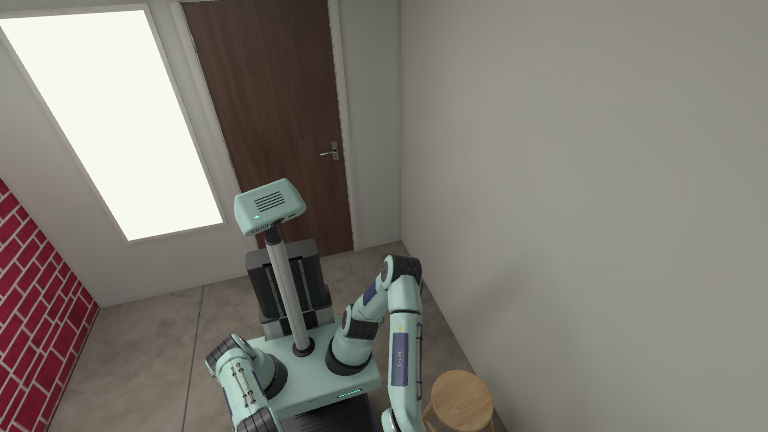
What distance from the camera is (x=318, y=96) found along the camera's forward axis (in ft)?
7.774

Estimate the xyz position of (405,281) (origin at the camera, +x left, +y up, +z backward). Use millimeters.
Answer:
(-55, -167, -903)

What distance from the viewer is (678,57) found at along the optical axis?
77.2 centimetres

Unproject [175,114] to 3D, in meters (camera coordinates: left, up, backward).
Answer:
(1.275, 0.621, -2.160)

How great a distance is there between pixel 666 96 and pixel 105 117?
102.75 inches

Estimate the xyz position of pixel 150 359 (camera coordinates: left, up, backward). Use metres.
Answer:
(1.584, -0.974, -2.397)

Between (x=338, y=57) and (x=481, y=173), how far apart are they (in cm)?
124.9

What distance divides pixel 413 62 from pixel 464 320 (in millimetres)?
1653

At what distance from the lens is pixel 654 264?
0.923 m

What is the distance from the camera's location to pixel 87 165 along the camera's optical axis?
217.2 cm

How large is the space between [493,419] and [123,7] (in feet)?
9.784

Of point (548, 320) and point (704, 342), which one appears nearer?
point (704, 342)

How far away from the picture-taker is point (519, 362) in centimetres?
168.9

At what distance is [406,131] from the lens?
8.479 feet

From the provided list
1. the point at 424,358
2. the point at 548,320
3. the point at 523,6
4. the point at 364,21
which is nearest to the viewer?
the point at 523,6

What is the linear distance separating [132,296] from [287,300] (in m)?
2.337

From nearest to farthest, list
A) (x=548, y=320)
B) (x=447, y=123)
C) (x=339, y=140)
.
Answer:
(x=548, y=320) → (x=447, y=123) → (x=339, y=140)

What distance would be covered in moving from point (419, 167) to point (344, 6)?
1.097 m

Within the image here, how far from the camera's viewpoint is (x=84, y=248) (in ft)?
8.101

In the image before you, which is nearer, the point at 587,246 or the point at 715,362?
the point at 715,362

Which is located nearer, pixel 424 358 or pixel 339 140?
pixel 424 358

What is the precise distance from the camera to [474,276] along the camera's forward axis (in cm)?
197.5

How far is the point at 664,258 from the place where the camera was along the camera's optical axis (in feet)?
2.931
